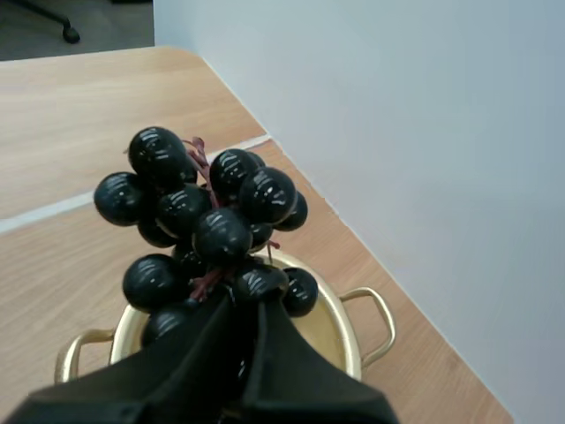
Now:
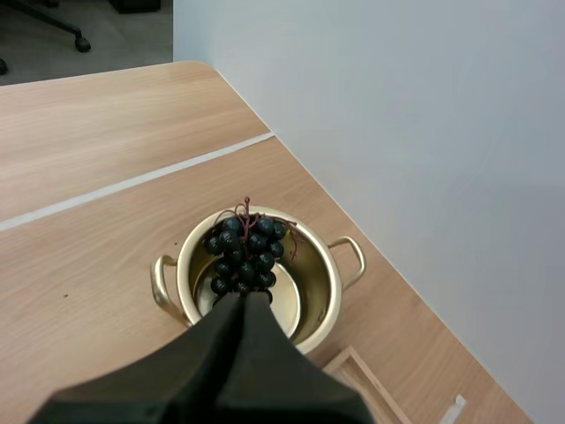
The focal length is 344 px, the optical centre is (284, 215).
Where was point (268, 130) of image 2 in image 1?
[264, 131]
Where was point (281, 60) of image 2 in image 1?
[279, 42]
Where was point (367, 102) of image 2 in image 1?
[397, 97]
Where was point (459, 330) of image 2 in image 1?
[515, 407]
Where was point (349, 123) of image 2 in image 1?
[369, 124]
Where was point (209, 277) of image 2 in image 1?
hidden
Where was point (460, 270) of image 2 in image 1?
[523, 332]
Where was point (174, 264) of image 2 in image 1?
[105, 338]
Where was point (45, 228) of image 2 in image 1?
out of view
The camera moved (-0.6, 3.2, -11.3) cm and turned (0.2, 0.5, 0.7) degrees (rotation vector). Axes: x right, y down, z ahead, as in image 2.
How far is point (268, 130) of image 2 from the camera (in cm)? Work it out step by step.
Same point in image 1: (264, 131)
Lens distortion: small
Corrected for the turn = (264, 131) rotated by (-0.2, -0.5, -0.7) degrees = (260, 132)
Parallax in x = 260 − 268 = -8 px, too small to triangulate
Depth ≈ 58.1 cm
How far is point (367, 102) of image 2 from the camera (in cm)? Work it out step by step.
Same point in image 1: (397, 97)
Lens distortion: small
Corrected for the turn = (397, 97) rotated by (-0.2, -0.5, -0.7) degrees = (392, 97)
Parallax in x = 392 − 367 = 25 px
Pixels from centre = 392 − 284 = 108 px
Depth = (focal length × move right − pixels from centre × move ahead) ÷ parallax = (344 × (-0.6) − 108 × (-11.3)) ÷ 25 = (-206.4 − (-1220.4)) ÷ 25 = 1014 ÷ 25 = 40.6 cm
